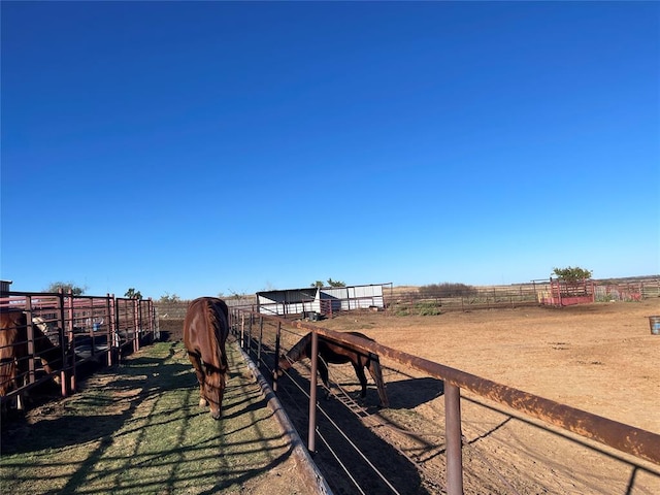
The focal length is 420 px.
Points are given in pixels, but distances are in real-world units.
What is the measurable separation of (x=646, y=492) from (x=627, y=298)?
33971 mm

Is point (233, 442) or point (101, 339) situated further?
point (101, 339)

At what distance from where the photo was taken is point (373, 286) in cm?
3684

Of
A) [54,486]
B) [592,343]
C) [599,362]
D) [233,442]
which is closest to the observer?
[54,486]

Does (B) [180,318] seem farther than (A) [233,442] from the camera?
Yes

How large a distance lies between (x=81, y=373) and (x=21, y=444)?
437 centimetres

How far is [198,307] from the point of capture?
6.02 m

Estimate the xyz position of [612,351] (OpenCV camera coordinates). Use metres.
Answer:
(7.80, 2.87, 11.71)

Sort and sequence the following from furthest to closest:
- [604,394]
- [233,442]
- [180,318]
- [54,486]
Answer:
[180,318] > [604,394] > [233,442] > [54,486]

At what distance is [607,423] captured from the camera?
1.04 meters

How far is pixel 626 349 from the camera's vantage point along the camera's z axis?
1197 centimetres

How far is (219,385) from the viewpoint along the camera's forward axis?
491 centimetres

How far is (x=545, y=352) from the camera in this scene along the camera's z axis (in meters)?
11.7

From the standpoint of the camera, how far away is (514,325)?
19250 mm

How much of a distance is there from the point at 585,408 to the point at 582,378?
233 centimetres

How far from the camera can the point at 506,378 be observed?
8578 millimetres

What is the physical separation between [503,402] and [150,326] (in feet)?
55.9

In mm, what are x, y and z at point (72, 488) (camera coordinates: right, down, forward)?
(-1972, 1845, 3246)

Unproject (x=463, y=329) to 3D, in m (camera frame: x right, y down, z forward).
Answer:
(5.76, 3.54, 18.27)

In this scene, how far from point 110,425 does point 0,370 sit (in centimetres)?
163

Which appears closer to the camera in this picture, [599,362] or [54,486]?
[54,486]

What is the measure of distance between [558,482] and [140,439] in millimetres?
4345

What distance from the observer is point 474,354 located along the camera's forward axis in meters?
11.6
